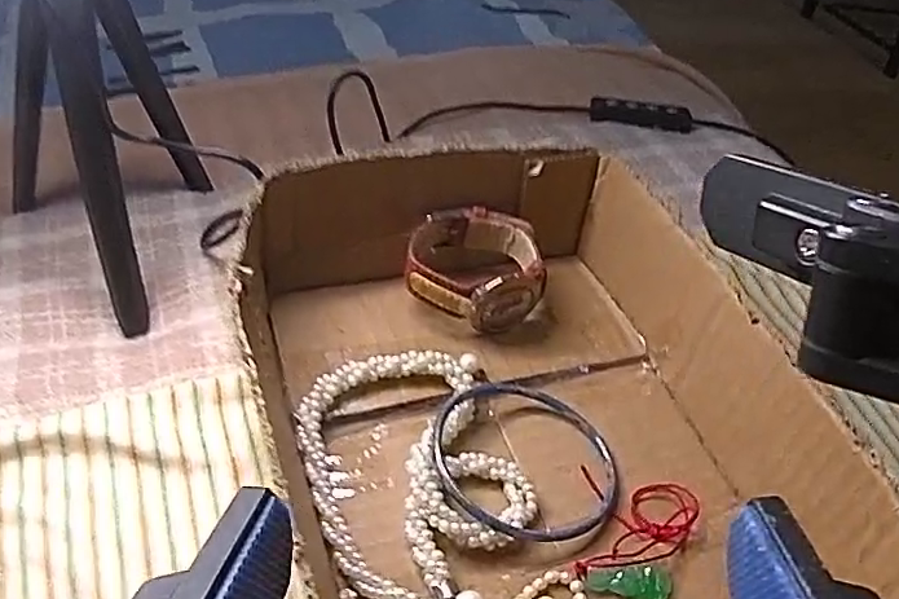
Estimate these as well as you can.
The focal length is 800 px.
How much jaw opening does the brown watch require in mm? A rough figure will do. About 65 mm.
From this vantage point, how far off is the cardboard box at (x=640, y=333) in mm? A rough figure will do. About 354 mm.
